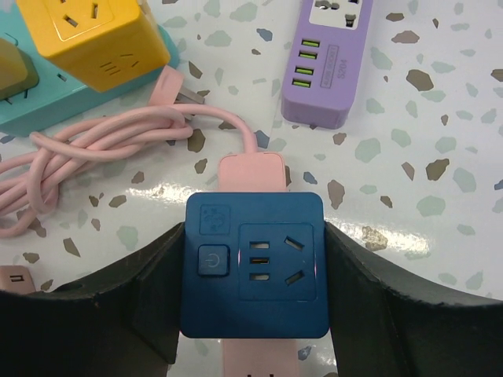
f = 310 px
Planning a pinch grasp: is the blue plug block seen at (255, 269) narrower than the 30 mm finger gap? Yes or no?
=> no
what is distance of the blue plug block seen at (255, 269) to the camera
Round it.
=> Maybe 5 in.
